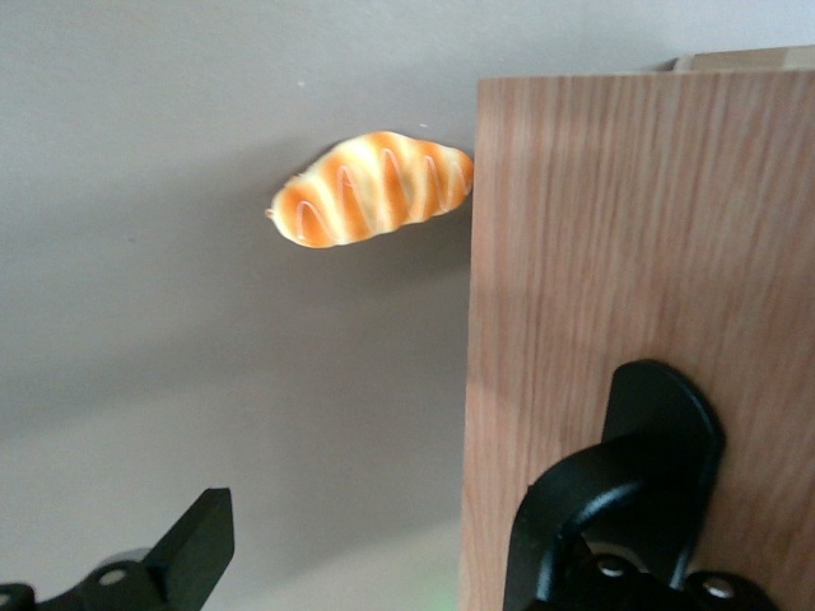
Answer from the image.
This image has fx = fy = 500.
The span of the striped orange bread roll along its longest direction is 13 cm.
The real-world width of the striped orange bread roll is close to 6 cm.
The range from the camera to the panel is 12 cm.
